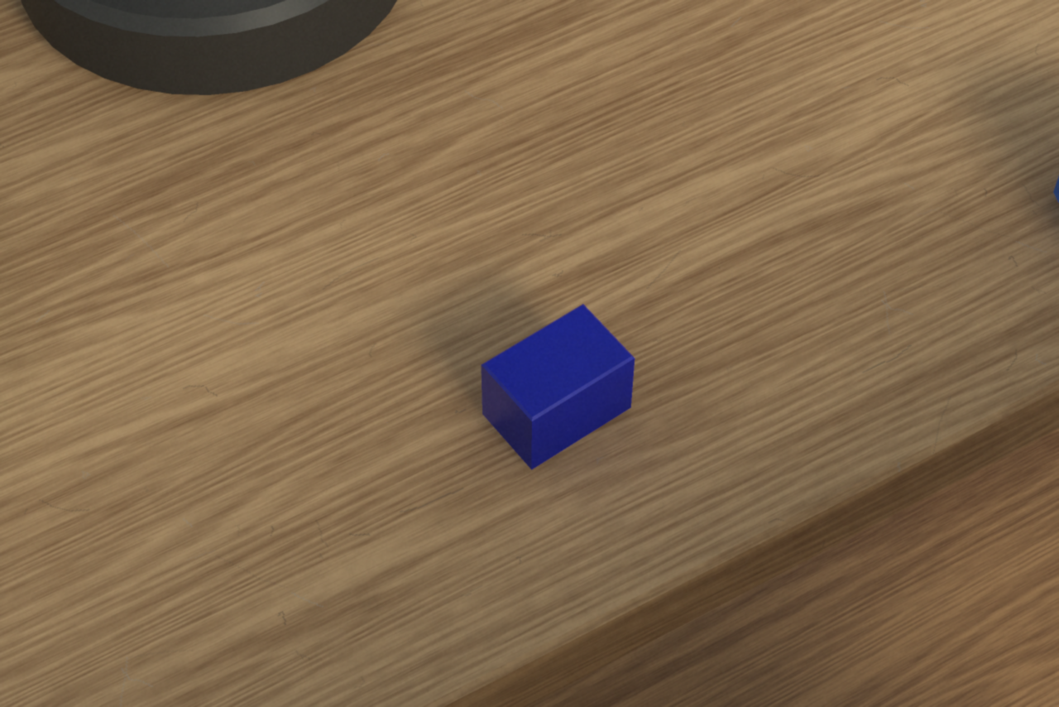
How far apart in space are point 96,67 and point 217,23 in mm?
51

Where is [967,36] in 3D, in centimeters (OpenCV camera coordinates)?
(14.8, -10.7, 69.6)

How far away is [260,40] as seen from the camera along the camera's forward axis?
65.9 centimetres

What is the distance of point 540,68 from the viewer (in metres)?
0.686

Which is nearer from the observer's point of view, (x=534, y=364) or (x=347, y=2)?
(x=534, y=364)

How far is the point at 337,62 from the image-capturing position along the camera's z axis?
2.256 feet

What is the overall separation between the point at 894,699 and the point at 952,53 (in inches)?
27.29

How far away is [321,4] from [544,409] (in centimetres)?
17.0

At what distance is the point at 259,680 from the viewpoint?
554mm

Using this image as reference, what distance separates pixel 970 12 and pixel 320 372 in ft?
0.856

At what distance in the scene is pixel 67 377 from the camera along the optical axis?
2.007ft

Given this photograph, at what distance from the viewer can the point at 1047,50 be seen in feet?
2.271

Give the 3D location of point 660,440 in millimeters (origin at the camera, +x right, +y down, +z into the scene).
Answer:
(38, 25, 599)

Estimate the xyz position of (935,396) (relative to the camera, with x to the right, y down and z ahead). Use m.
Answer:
(0.120, 0.013, 0.609)

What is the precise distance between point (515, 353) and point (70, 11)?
195mm

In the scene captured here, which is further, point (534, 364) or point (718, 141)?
point (718, 141)

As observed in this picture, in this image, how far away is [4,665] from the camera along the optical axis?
55.6 centimetres

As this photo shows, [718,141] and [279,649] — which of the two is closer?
[279,649]

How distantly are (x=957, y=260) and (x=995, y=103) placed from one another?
0.069 metres

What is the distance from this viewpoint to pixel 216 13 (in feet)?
2.139

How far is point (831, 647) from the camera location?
1321 mm
